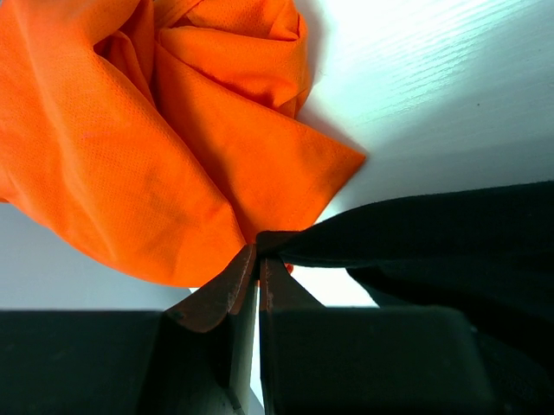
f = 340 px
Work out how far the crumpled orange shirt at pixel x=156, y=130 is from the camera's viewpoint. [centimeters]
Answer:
15.2 cm
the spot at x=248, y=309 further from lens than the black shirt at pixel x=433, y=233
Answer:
No
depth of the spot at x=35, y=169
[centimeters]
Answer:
19.4 cm
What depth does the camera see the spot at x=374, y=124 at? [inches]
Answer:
6.3 in
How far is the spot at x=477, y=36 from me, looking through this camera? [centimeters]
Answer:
12.0 cm
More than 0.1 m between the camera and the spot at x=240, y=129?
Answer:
Yes
